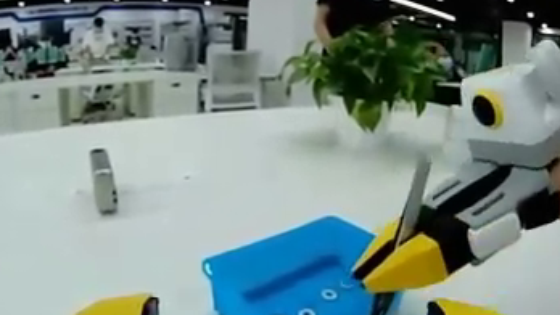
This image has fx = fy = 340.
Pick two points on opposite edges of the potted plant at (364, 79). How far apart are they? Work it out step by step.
Real size: about 23.0 cm
Endpoints: (351, 32), (378, 126)
Size in the image = sqrt((378 - 351)^2 + (126 - 32)^2) = 98 px
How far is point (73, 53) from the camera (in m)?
4.205
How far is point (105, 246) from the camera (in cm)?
35.4
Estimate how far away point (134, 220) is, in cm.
42.5
